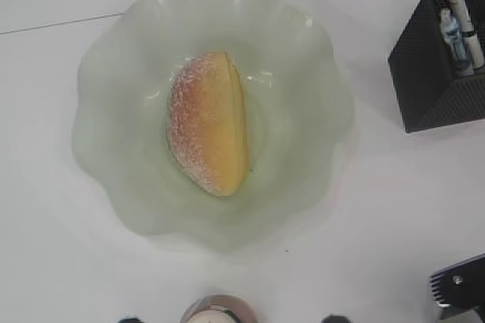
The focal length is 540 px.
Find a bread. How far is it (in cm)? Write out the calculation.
Position in the image: (206, 131)
Endpoints: (200, 55), (211, 194)
Apparent size = √((211 - 200)² + (194 - 55)²) = 139 px
Real size ≈ 11.1 cm
Distance from the camera = focal length · real size / apparent size = 540 · 11.1 / 139 = 43.1 cm
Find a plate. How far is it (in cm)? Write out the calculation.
Position in the image: (297, 93)
Endpoints: (79, 86), (343, 138)
Apparent size = √((343 - 79)² + (138 - 86)²) = 269 px
Real size ≈ 21.2 cm
Distance from the camera = focal length · real size / apparent size = 540 · 21.2 / 269 = 42.6 cm
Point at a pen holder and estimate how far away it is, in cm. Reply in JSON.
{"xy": [435, 97], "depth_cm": 39.8}
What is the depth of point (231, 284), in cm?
45.1
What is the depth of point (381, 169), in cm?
46.5
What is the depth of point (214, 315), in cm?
28.2
